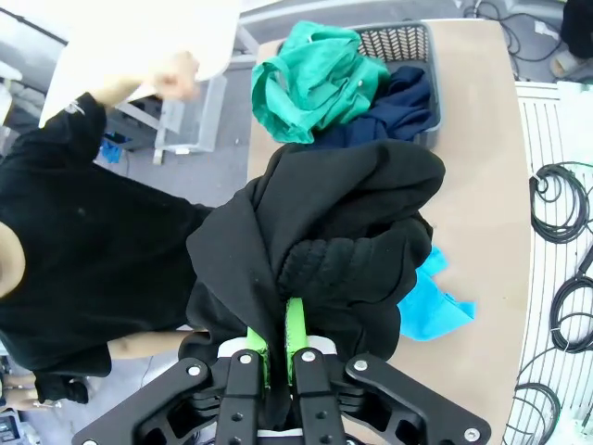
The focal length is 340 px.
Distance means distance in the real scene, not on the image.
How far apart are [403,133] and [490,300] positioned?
343 mm

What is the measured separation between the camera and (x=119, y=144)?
210.3 centimetres

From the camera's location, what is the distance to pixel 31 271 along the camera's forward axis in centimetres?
43.8

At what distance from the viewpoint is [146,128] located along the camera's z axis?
1949 millimetres

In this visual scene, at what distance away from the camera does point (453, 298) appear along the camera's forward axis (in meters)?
0.536

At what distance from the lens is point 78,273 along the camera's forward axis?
20.13 inches

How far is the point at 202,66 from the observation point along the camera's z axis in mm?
816

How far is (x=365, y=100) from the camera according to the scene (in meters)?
0.523

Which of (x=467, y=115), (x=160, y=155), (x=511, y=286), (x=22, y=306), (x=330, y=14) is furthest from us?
(x=160, y=155)

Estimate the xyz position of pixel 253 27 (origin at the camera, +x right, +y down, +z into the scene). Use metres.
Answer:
(-0.199, -1.088, 1.589)

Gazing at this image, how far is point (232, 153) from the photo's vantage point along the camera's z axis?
1.824 meters

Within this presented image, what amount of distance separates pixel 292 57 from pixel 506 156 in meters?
0.435

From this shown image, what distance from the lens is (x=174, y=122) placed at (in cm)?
189.7

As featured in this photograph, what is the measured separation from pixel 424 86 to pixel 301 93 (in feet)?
0.737

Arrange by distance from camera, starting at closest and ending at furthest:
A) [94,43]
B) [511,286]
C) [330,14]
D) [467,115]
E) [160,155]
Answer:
1. [511,286]
2. [467,115]
3. [94,43]
4. [330,14]
5. [160,155]

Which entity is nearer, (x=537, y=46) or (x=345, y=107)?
(x=345, y=107)

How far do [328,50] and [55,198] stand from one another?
0.528m

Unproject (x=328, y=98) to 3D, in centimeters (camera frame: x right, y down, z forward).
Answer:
(6.1, -20.6, 50.6)

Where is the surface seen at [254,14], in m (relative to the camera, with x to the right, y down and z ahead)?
(-0.198, -1.186, 1.596)

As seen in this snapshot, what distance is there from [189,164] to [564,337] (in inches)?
77.17

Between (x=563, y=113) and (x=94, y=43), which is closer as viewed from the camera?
(x=563, y=113)

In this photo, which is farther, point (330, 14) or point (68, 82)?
point (330, 14)

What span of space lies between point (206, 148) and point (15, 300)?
154.8 cm
